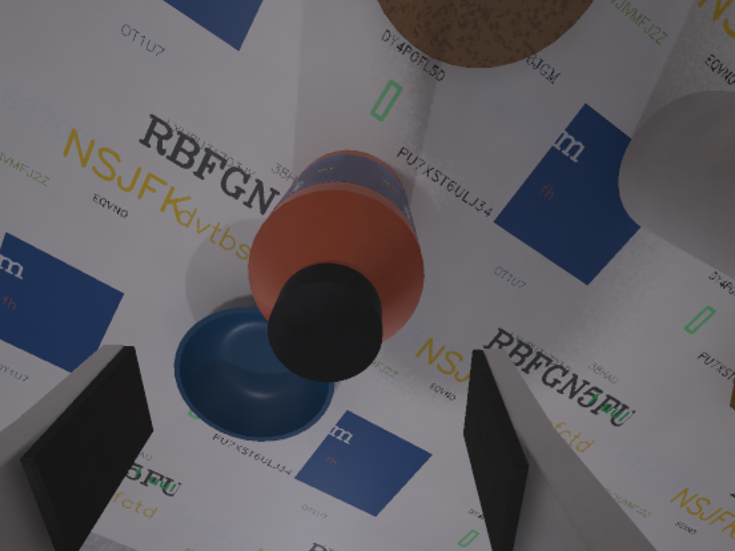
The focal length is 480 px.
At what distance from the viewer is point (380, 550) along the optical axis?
33.4cm

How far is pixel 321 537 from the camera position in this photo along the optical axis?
329 millimetres

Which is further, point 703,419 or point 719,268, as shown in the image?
point 703,419

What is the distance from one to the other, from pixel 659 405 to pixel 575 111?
0.183 metres

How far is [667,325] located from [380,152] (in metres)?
0.185

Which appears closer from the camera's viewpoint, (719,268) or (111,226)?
(719,268)

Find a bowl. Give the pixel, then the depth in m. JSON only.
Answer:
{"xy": [245, 379], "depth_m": 0.275}

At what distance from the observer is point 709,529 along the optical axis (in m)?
0.321

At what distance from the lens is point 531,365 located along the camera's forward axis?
0.895ft

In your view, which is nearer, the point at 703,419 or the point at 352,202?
the point at 352,202

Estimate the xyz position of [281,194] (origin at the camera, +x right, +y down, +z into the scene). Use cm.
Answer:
(-4.3, -4.0, 23.7)

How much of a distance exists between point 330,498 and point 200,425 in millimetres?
100

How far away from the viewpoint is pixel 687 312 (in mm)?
258

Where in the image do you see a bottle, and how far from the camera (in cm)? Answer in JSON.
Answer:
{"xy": [337, 266], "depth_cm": 12.8}

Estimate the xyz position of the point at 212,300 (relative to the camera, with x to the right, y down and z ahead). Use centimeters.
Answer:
(-8.5, 1.4, 26.0)

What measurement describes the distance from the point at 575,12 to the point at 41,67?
23.4 centimetres

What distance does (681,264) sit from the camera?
9.75 inches

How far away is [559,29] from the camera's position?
20.4cm

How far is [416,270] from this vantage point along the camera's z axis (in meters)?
0.153
